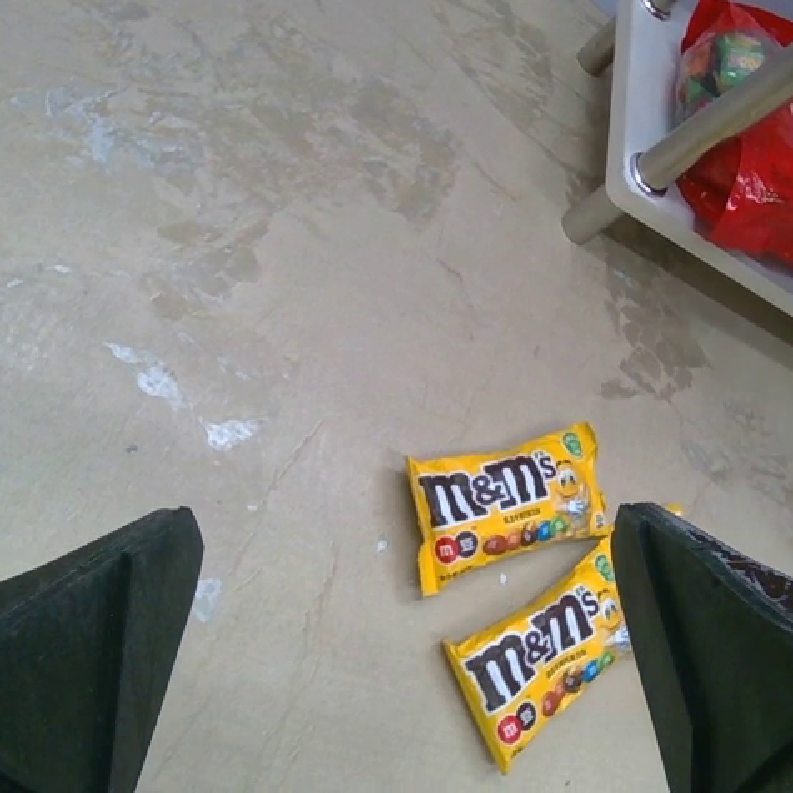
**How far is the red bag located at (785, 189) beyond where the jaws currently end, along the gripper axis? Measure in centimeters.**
Around 27 cm to go.

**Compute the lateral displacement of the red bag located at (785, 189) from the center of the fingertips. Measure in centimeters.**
20 cm to the right or so.

